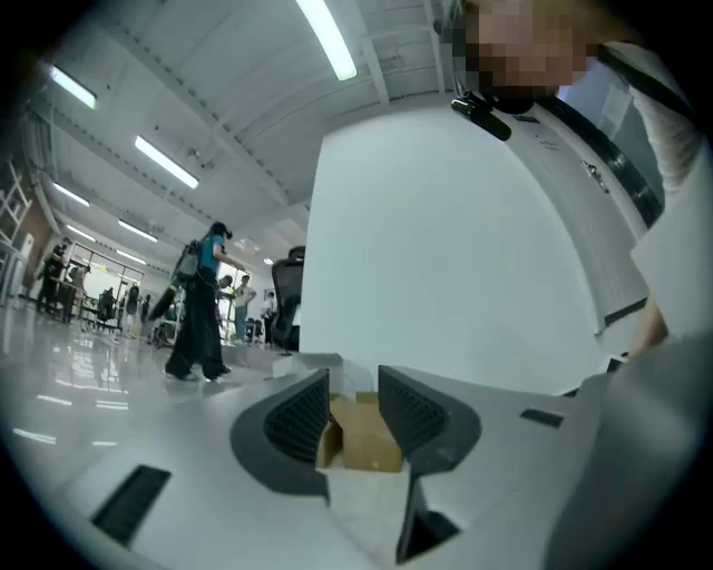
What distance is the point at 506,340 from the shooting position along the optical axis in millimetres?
502

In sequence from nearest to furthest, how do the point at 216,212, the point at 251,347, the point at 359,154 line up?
the point at 359,154 → the point at 251,347 → the point at 216,212

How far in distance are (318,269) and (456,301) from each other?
69.7cm

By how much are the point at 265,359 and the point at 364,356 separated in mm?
2172

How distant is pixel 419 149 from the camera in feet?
3.120

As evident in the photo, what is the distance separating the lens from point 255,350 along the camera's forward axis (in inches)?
89.59

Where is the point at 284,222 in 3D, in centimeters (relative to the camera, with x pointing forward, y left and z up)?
(323.1, 151.3, 133.7)

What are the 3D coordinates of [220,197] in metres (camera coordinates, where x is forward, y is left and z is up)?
(2.428, 2.576, 1.666)

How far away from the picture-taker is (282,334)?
124.8 centimetres

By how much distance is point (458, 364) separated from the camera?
1.793 feet

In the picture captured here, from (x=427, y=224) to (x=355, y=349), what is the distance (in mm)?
682

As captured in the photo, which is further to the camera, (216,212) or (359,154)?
(216,212)

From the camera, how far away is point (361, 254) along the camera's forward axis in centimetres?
84.2

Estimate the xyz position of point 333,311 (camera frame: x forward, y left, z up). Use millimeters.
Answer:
(803, 113, -123)

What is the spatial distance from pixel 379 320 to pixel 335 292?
0.853 feet

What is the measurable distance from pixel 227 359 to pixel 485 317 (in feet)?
11.462

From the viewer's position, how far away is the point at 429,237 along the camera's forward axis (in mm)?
742

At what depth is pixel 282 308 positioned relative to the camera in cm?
134.0

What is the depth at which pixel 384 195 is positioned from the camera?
91.2 centimetres

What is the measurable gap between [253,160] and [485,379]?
3.383 metres

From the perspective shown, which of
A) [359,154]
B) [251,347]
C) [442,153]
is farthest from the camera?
[251,347]

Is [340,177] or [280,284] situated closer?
[340,177]

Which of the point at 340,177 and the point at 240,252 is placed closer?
the point at 340,177
